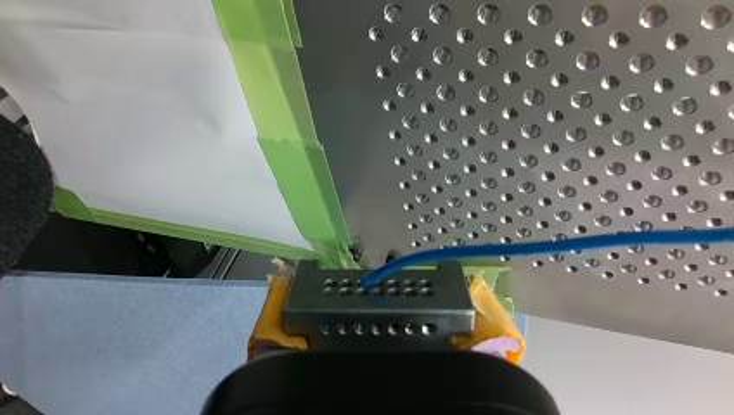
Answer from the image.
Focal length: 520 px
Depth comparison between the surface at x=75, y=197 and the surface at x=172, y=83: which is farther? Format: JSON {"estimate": "surface at x=75, y=197"}
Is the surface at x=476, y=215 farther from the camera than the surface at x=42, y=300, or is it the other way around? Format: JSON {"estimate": "surface at x=42, y=300"}
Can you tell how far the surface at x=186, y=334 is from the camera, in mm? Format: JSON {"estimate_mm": 506}
